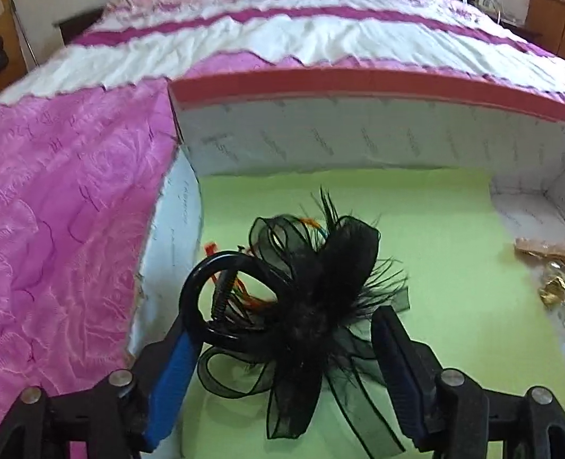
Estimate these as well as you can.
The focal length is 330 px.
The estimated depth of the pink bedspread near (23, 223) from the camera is 16.7 cm.
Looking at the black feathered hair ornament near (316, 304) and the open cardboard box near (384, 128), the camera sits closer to the black feathered hair ornament.
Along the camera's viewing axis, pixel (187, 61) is 38.2 cm out.
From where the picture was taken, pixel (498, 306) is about 14.3 cm away.
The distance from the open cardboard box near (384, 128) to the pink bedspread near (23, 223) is 23.2 cm.
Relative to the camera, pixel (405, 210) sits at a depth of 18.6 cm.
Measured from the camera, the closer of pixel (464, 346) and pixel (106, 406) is pixel (106, 406).
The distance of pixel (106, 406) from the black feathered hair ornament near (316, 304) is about 7.6 cm.
